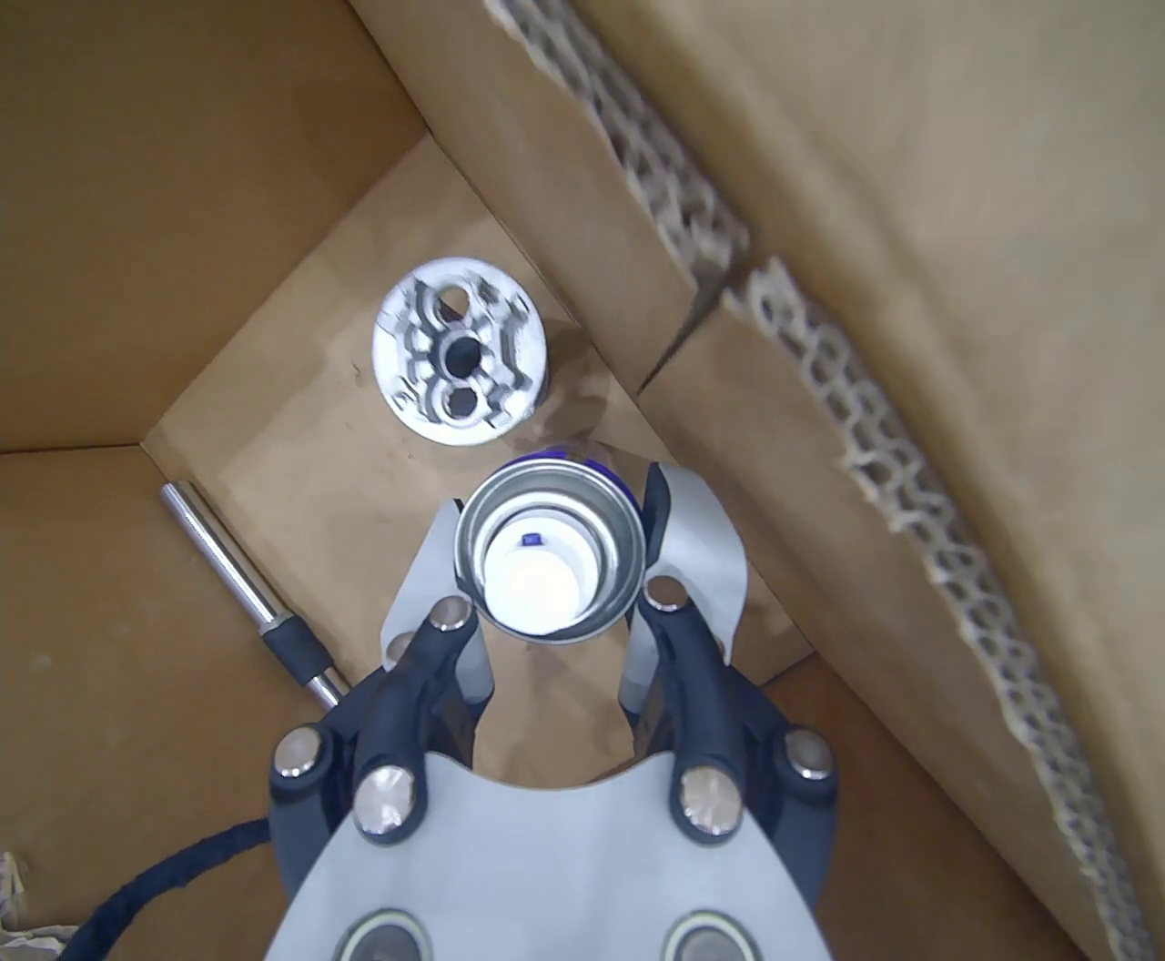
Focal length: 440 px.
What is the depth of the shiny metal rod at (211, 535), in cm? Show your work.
Actual span ≈ 8.8 cm
Edges: (172, 482), (276, 623)
Span in the image = √((276 - 172)² + (623 - 482)²) = 175 px
Distance from the camera = focal length × actual span / span in the image = 440 × 8.8 / 175 = 22.1 cm
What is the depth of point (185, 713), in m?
0.173
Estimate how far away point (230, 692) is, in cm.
19.4
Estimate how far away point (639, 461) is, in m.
0.197
